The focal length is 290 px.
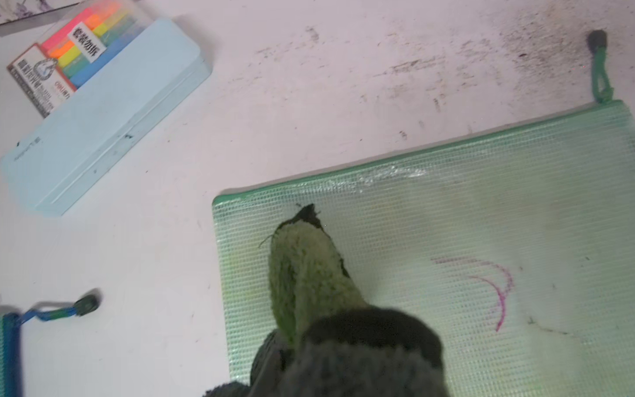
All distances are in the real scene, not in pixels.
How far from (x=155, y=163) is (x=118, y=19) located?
164 millimetres

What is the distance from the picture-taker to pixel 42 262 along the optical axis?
0.244m

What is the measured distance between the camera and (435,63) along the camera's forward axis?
27.4 centimetres

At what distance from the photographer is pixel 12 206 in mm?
260

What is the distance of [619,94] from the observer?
254mm

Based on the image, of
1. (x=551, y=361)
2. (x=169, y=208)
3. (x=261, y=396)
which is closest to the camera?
(x=261, y=396)

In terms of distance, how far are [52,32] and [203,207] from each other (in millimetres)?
262

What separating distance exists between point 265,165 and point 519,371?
232 mm

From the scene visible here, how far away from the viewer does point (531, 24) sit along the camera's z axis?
0.280m

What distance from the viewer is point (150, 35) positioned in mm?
276

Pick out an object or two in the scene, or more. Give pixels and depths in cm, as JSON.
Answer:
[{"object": "highlighter pack", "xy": [84, 48], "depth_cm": 29.3}]

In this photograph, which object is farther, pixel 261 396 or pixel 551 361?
pixel 551 361

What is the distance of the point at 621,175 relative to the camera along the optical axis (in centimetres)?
23.3

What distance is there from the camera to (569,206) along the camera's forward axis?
0.753ft

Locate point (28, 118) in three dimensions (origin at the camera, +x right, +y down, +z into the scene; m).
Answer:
(-0.294, -0.075, 0.286)

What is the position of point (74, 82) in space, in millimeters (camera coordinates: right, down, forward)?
(-242, -108, 282)

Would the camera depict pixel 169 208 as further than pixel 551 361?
Yes

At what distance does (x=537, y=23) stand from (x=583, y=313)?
23.6 centimetres
